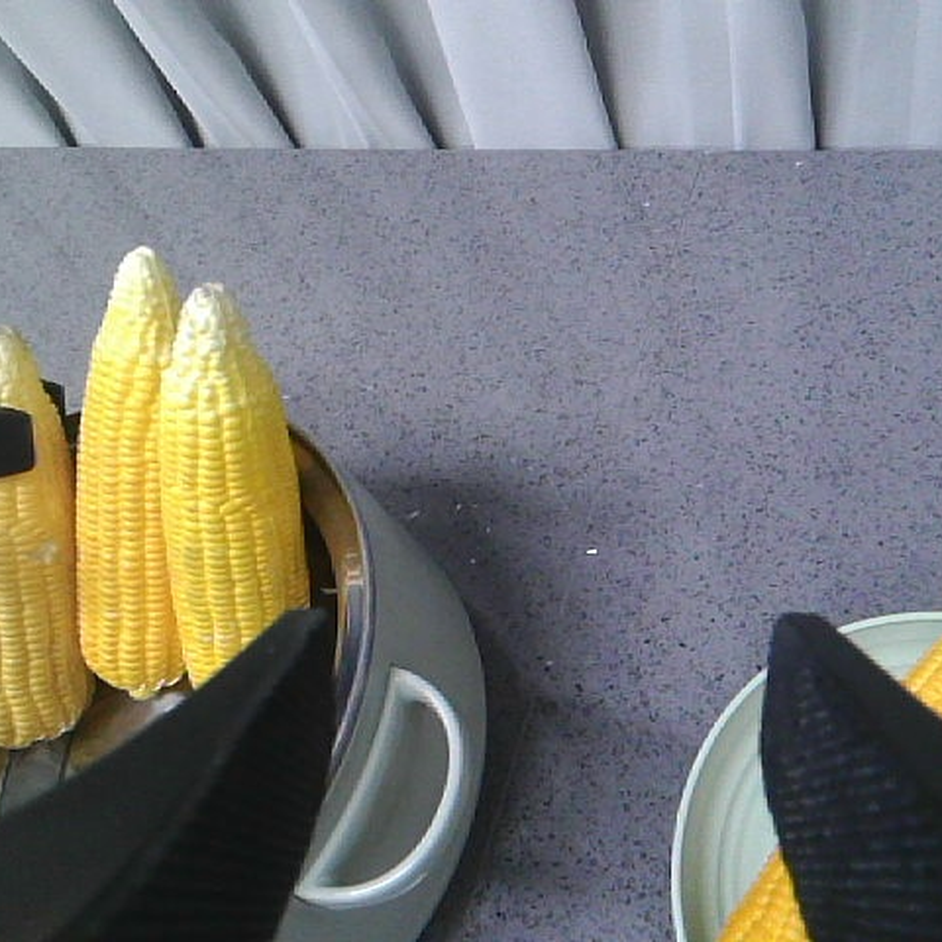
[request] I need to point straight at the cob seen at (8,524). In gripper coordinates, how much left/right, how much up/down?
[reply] 20.0 centimetres to the left, 8.9 centimetres down
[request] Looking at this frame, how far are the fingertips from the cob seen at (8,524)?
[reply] ~31.8 centimetres
